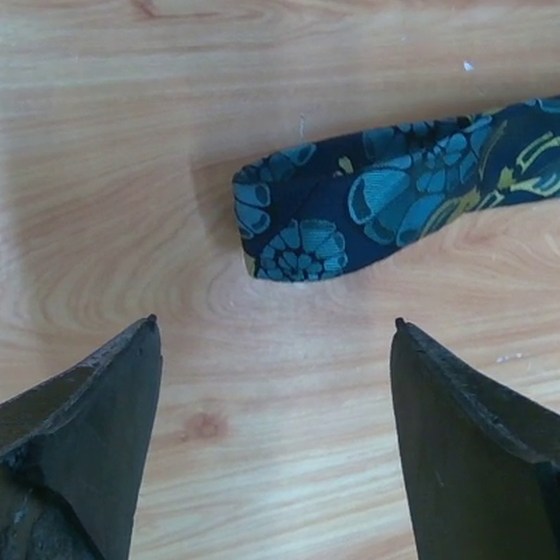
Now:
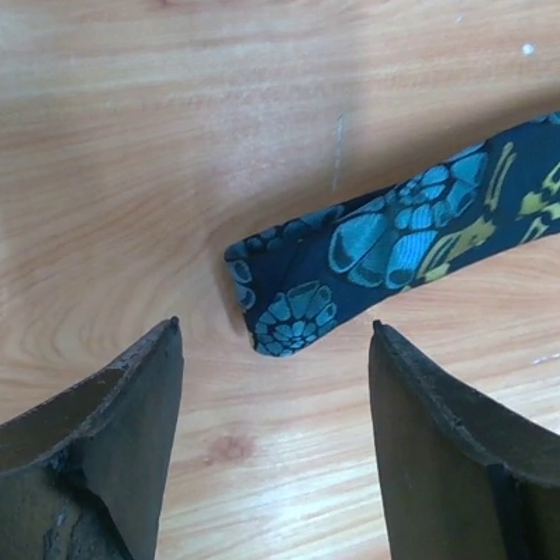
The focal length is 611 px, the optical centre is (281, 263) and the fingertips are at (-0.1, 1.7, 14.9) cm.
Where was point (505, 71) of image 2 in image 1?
[449, 84]
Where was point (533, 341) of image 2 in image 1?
[495, 339]
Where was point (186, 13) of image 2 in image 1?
[168, 24]
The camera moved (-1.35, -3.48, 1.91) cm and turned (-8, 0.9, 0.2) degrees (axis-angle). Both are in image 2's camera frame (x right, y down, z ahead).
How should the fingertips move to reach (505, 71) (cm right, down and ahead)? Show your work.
In image 1: (449, 84)
Lens distortion: small
Without the rotation = (449, 84) rotated by (8, -0.9, -0.2) degrees = (447, -13)
Shift in y = -13 - 71 = -84 px
Pixels from centre = -13 - 263 = -276 px
Depth = (focal length * move down - pixels from centre * move ahead) / shift = (611 * (-3.48) - (-276) * 1.91) / (-84) = (-2126.28 - (-527.16)) / (-84) = -1599.12 / (-84) = 19.0 cm
Right of the camera = (x - centre x) * depth / focal length = (505 - 281) * 19.0 / 611 = 7.0 cm
Down from the camera = (y - centre y) * depth / focal length = (71 - 263) * 19.0 / 611 = -6.0 cm
From the fingertips = (right, down, depth) - fingertips = (7.0, -6.0, 19.0) - (-0.1, 1.7, 14.9) = (7.1, -7.7, 4.1) cm
Between the fingers? no
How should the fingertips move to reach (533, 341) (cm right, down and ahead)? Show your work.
In image 1: (495, 339)
Lens distortion: small
Without the rotation = (495, 339) rotated by (8, -0.9, -0.2) degrees = (483, 252)
Shift in y = 252 - 341 = -89 px
Pixels from centre = 252 - 263 = -11 px
Depth = (focal length * move down - pixels from centre * move ahead) / shift = (611 * (-3.48) - (-11) * 1.91) / (-89) = (-2126.28 - (-21.01)) / (-89) = -2105.27 / (-89) = 23.7 cm
Right of the camera = (x - centre x) * depth / focal length = (533 - 281) * 23.7 / 611 = 9.8 cm
Down from the camera = (y - centre y) * depth / focal length = (341 - 263) * 23.7 / 611 = 3.0 cm
From the fingertips = (right, down, depth) - fingertips = (9.8, 3.0, 23.7) - (-0.1, 1.7, 14.9) = (9.9, 1.3, 8.8) cm
Between the fingers? no
